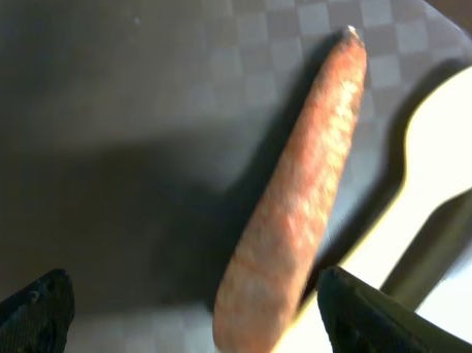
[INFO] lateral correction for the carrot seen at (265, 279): right
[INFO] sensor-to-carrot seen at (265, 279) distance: 0.114 m
